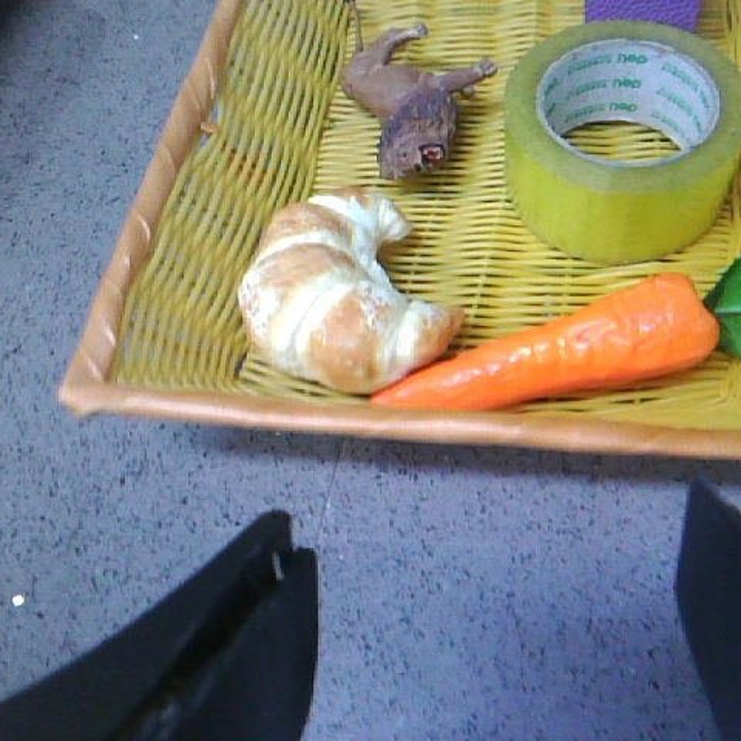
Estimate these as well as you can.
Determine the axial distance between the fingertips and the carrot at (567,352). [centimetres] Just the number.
18.4
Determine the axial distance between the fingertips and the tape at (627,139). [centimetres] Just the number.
31.6
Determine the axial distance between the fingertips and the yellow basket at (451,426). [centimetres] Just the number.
13.3
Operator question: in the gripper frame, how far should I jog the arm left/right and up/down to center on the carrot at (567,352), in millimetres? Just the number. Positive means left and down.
[-31, 35]
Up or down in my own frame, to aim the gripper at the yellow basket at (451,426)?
down
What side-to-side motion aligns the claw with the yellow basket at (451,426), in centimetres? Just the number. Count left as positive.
1.3
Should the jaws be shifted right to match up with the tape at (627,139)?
Yes.
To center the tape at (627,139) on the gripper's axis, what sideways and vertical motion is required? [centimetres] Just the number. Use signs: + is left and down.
[-7.4, -3.5]
